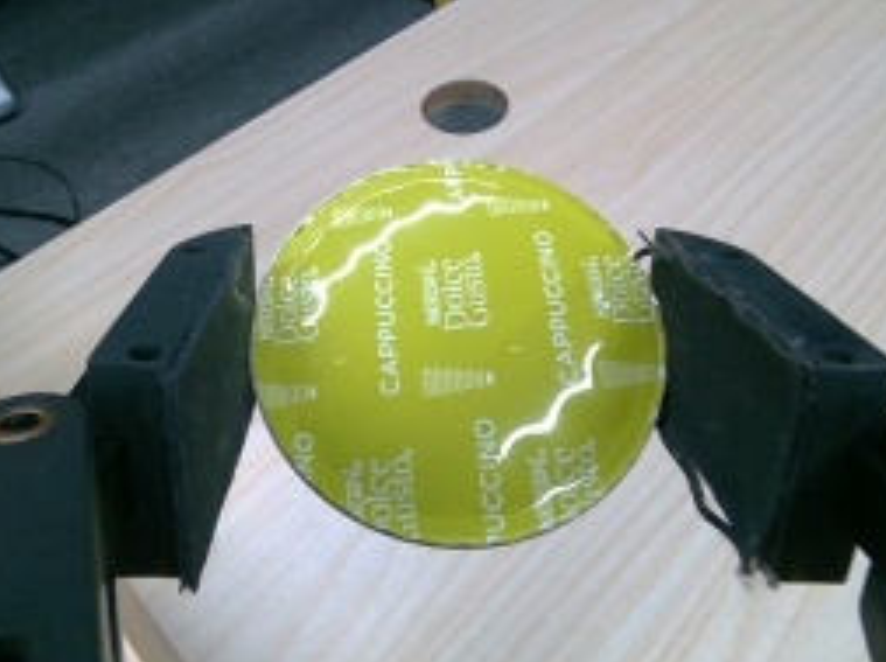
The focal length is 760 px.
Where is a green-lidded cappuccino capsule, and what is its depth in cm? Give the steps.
Pixel: (464, 373)
Edge pixels: (253, 353), (663, 353)
Size in the image = 663 - 253 = 410 px
Real size ≈ 4.5 cm
Depth = focal length * real size / size in the image = 760 * 4.5 / 410 = 8.3 cm
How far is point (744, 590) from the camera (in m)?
0.254
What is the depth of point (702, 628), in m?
0.248
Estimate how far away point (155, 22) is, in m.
1.785
